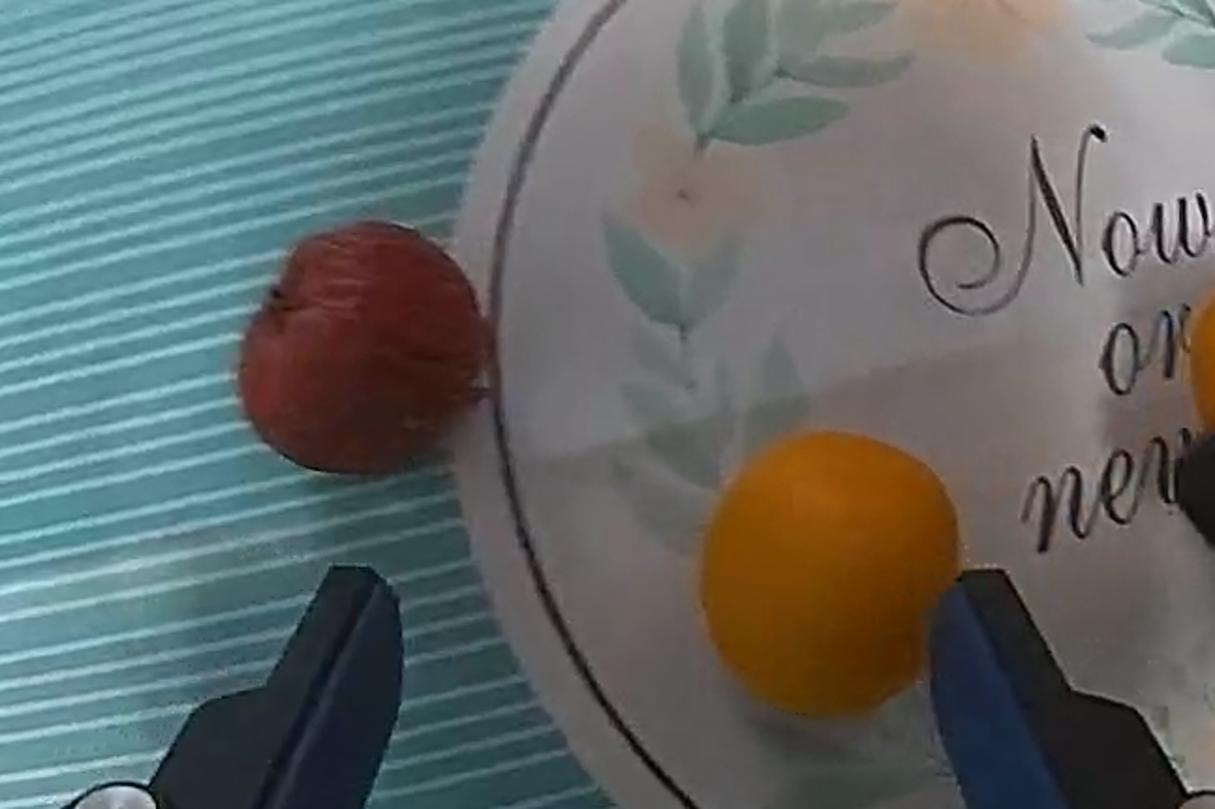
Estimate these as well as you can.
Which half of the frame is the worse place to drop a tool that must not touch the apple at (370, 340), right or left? left
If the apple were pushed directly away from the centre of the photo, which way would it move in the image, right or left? left
